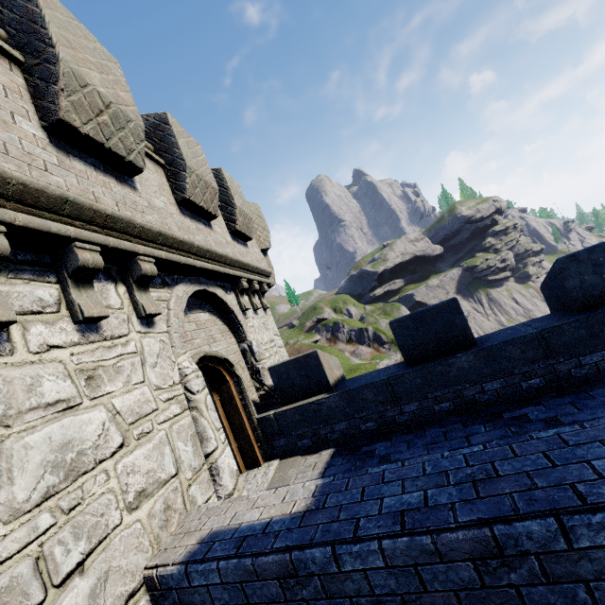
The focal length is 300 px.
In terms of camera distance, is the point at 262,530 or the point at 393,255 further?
the point at 393,255

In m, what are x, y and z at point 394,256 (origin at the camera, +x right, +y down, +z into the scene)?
(22.93, -11.41, 75.25)

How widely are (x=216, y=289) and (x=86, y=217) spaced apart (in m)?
3.62

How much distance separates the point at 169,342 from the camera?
480 centimetres

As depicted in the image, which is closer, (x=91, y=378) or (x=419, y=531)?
(x=419, y=531)

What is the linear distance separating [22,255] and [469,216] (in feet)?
285

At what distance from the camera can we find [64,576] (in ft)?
7.84

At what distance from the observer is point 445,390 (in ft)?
18.6

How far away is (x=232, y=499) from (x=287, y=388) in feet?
11.2

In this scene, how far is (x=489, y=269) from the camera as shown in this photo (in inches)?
2874

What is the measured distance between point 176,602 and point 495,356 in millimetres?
5558

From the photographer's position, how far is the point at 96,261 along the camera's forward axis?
3.53 meters

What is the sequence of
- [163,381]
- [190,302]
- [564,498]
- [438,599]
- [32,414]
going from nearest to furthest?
1. [564,498]
2. [438,599]
3. [32,414]
4. [163,381]
5. [190,302]

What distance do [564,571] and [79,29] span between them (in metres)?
7.18

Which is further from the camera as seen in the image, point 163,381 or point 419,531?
point 163,381

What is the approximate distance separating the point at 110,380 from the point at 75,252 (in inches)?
58.4

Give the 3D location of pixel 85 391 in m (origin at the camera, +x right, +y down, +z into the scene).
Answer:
(-2.27, 0.93, 3.16)

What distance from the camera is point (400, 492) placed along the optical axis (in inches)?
102

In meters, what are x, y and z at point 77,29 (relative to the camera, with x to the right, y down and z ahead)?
(-2.90, -3.51, 3.89)

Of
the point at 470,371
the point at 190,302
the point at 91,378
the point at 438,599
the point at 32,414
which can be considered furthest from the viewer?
the point at 190,302

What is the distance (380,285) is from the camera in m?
75.2

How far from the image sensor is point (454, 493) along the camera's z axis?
231 cm

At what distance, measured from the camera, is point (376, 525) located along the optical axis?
2.32 metres
